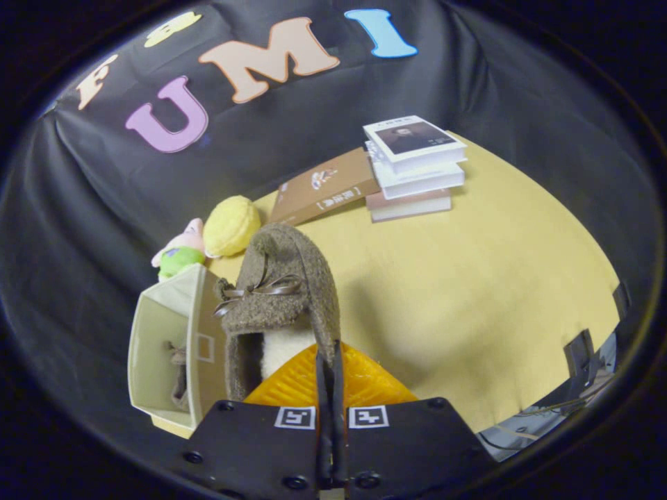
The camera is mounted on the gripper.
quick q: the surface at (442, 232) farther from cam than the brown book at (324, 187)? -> no
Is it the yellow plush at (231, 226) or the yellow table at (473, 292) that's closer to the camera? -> the yellow table
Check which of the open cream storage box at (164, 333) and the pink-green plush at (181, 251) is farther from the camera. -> the pink-green plush
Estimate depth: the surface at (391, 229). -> 42.6 centimeters
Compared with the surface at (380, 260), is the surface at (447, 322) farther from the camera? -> no
